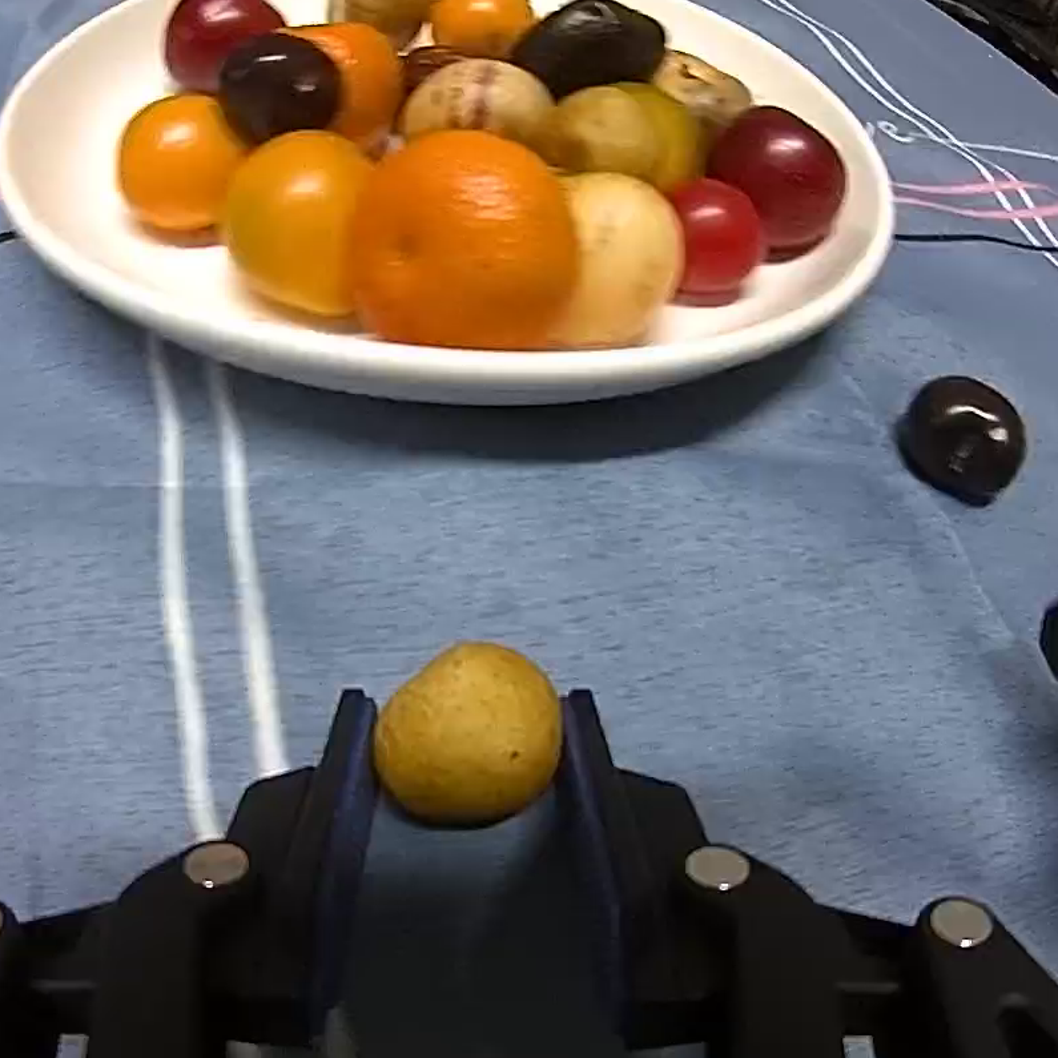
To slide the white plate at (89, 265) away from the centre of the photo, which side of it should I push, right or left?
Right.
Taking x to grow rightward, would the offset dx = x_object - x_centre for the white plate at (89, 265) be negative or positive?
Negative.
